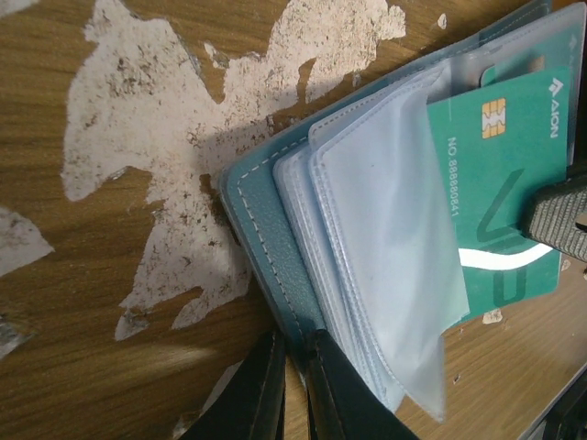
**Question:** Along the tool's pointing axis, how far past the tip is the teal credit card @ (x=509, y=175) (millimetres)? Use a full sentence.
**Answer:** The approach-axis offset between the TCP and the teal credit card @ (x=509, y=175) is 44 mm.

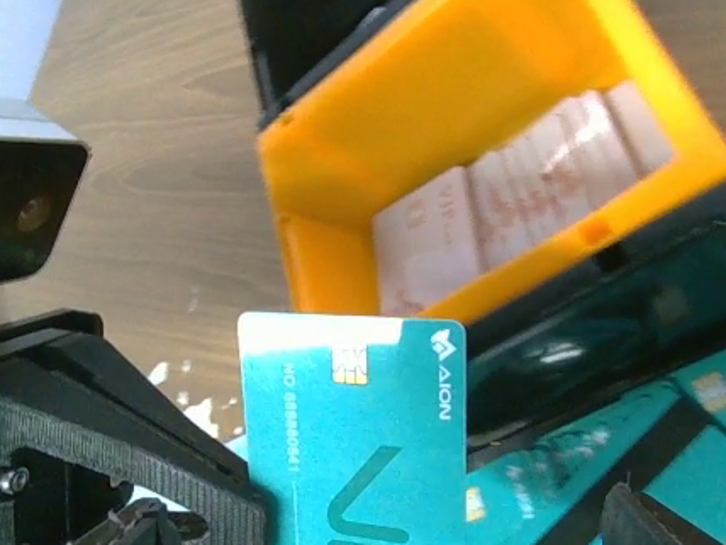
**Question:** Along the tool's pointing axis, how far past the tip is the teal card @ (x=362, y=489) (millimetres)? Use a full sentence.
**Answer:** The approach-axis offset between the TCP and the teal card @ (x=362, y=489) is 46 mm.

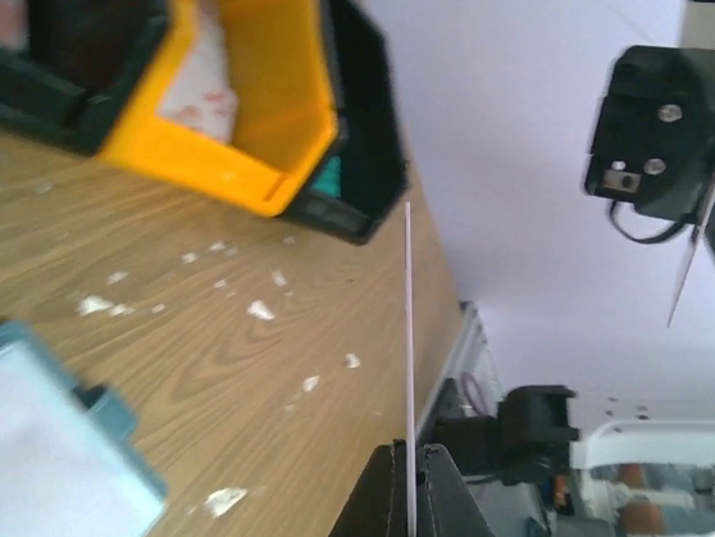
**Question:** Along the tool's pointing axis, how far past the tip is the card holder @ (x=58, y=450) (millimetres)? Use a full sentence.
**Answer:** The approach-axis offset between the TCP and the card holder @ (x=58, y=450) is 71 mm.

